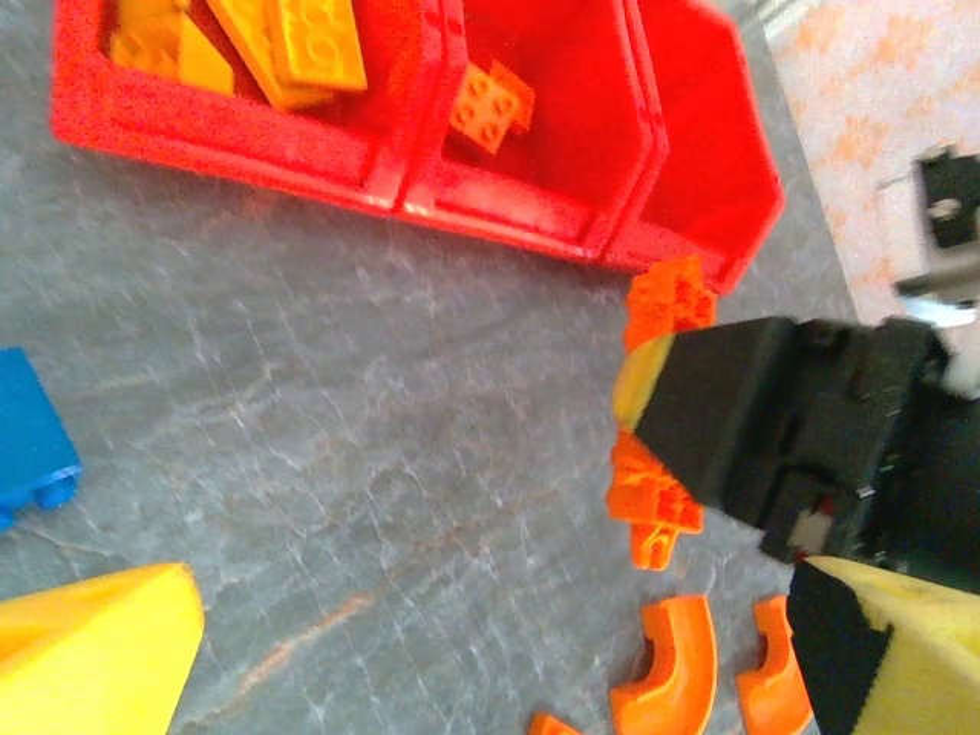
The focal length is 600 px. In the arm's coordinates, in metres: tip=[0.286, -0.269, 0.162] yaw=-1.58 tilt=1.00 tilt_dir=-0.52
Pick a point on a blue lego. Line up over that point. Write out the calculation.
Blue lego: at (39, 460)
Spot straight below the gripper: (233, 598)
Offset right in the image: about -0.064 m
Offset up in the image: about 0.034 m
Image right, in the arm's axes = (cos(yaw), sin(yaw)) = (cos(-1.58), sin(-1.58)) = (-0.009, -1.000)
Image up, in the arm's axes = (-sin(yaw), cos(yaw)) = (1.000, -0.009)
Move = offset right * image right + offset up * image up = -0.064 * (-0.009, -1.000) + 0.034 * (1.000, -0.009) = (0.035, 0.064) m
New position = tip + move = (0.286, -0.269) + (0.035, 0.064) = (0.321, -0.205) m
Distance to move = sqrt(0.035^2 + 0.064^2) = 0.073 m
Lined up to begin with (within 0.02 m)? 0.073 >= 0.02, so no
